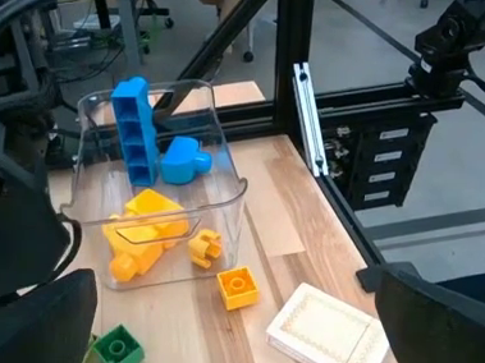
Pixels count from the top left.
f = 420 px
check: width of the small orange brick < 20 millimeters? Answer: No
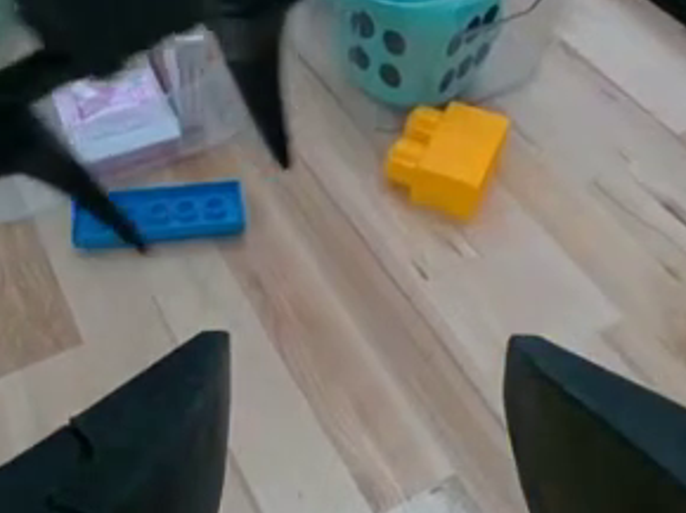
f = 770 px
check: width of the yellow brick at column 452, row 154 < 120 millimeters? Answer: Yes
